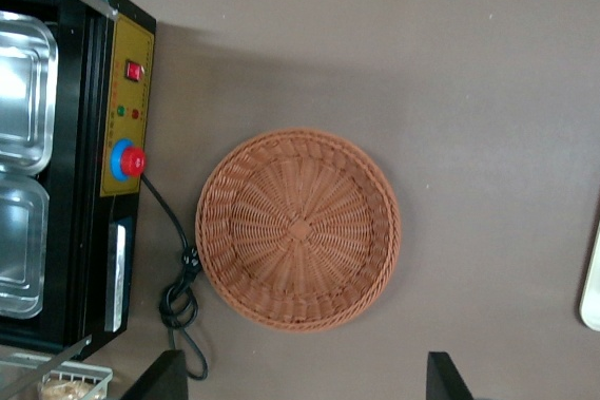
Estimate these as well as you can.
Can you estimate how wide the basket at (x=298, y=218) actually is in cm? 28.9 cm.
What is the Euclidean distance between the basket at (x=298, y=218) and the red button at (x=132, y=163) in cm? 24.0 cm.
Tell me the distance between the camera and the basket at (x=298, y=218). (Unit: cm) 61.5 cm.
